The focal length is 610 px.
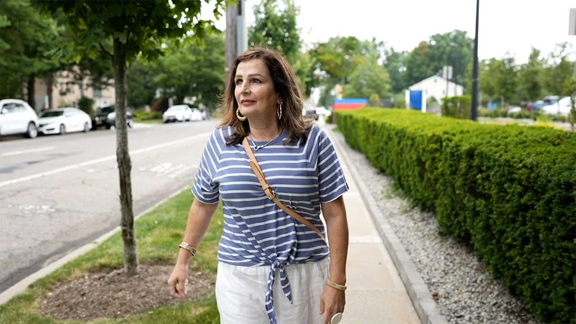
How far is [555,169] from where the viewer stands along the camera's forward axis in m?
3.60

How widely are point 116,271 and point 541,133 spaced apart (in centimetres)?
410

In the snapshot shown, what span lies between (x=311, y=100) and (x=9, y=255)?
106 feet

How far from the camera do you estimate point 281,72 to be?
8.60 ft

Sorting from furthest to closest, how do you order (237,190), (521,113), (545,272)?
1. (521,113)
2. (545,272)
3. (237,190)

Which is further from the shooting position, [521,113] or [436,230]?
[521,113]

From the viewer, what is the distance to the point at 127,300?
16.4 ft

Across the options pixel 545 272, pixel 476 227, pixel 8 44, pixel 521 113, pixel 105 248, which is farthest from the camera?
pixel 521 113

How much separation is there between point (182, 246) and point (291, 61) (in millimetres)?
16586

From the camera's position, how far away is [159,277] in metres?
5.54

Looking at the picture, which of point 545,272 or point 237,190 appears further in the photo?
point 545,272

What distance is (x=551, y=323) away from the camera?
4.05m

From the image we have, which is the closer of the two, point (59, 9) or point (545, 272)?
point (545, 272)

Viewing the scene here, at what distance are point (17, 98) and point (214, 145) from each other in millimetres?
36298

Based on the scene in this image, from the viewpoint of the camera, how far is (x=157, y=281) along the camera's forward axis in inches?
213

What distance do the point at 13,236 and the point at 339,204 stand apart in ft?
21.3

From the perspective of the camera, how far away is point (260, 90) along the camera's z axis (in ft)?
8.44

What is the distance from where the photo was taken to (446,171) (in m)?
6.34

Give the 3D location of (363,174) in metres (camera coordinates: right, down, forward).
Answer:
(1.67, 0.27, 13.44)

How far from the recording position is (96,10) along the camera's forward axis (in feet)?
16.5

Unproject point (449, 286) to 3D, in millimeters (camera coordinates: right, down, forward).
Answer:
(1463, 1125, 5484)

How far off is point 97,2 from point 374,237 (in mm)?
4445

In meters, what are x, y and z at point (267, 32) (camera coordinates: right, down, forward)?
(-0.61, -3.97, 18.53)
